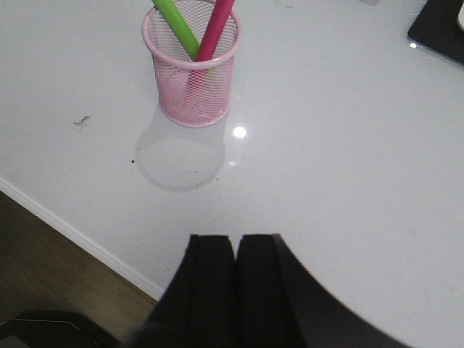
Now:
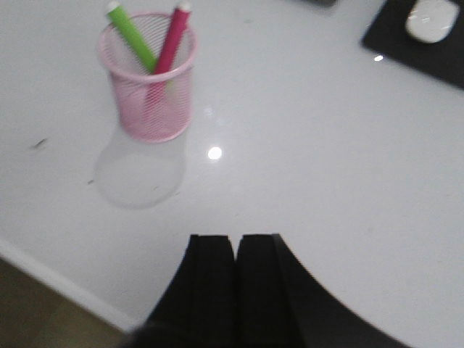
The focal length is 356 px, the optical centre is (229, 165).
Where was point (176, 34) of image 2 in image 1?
[222, 21]
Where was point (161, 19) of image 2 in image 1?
[204, 4]
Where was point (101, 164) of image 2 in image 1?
[142, 145]
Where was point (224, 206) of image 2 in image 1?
[257, 193]
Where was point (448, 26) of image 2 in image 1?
out of view
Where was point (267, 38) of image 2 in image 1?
[309, 24]
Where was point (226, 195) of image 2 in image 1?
[260, 182]
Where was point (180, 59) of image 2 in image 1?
[223, 47]
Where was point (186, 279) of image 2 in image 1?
on the gripper
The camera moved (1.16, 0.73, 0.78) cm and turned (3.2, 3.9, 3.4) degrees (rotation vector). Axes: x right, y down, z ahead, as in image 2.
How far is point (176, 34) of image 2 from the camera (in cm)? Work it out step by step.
Same point in image 1: (222, 21)
Lens distortion: small
Corrected for the turn = (222, 21) rotated by (-3.2, -3.9, -3.4) degrees = (190, 44)
Parallax in x = 190 - 176 = 14 px
Pixels from centre = 190 - 229 = -39 px
Depth = (focal length * move right - pixels from centre * move ahead) / parallax = (356 * 1.16 - (-39) * 0.78) / 14 = (412.96 - (-30.42)) / 14 = 443.38 / 14 = 31.7 cm
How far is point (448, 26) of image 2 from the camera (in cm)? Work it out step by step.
Same point in image 1: out of view, so can't triangulate
Depth by eye ≈ 50.2 cm
